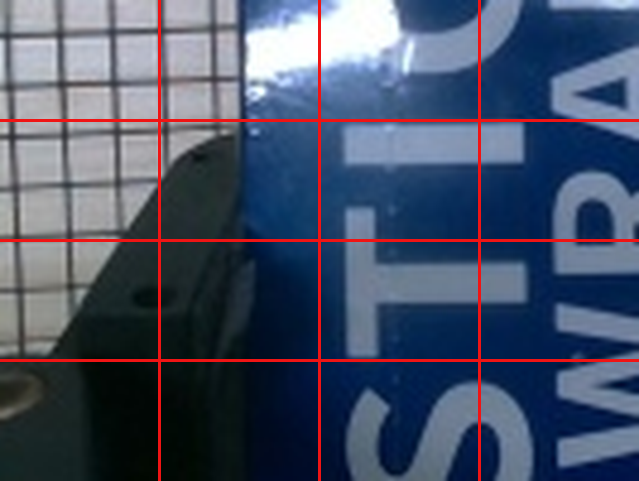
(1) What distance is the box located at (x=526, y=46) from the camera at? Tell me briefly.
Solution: 7.2 cm, roughly.
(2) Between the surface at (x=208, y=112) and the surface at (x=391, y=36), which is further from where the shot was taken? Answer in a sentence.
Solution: The surface at (x=208, y=112) is more distant.
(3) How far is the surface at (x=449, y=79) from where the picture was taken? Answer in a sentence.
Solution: It's roughly 7.3 cm from the lens.
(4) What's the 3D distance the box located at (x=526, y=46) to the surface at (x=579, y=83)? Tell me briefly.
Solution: Looks like 0.5 cm.
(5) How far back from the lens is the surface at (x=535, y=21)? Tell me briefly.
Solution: 7.2 cm from the camera.
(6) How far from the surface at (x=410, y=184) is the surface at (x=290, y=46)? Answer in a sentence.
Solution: It comes to 1.3 cm.
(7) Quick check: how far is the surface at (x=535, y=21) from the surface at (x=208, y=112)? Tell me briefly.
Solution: About 20.4 cm apart.
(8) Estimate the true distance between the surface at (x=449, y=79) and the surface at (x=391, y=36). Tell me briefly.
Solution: Looks like 0.5 cm.
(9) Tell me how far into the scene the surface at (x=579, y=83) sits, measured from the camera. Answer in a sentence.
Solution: It's 7.2 cm away.
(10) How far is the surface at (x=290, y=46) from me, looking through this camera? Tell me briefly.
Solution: About 7.5 cm.
